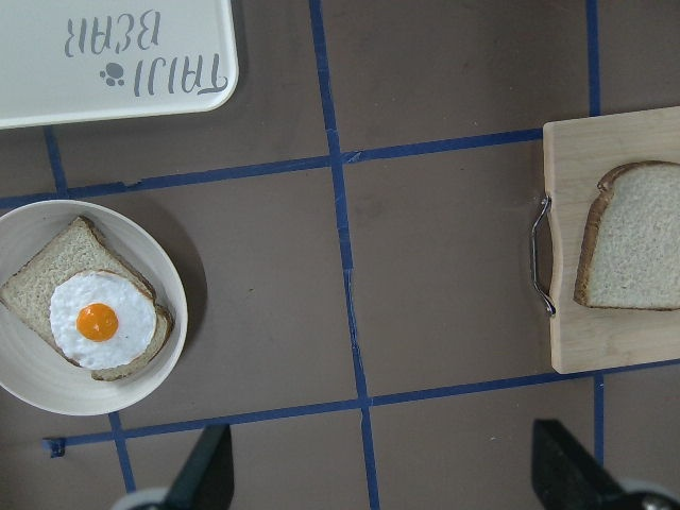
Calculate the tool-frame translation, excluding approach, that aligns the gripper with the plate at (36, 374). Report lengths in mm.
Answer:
It's 302 mm left and 89 mm down.
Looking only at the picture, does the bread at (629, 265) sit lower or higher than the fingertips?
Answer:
The bread at (629, 265) is higher in the picture.
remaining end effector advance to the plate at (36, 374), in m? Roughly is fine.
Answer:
0.30 m more.
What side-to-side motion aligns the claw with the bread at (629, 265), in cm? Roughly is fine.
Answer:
Looks like 25 cm right.
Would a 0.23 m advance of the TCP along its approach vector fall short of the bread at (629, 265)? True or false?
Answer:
True.
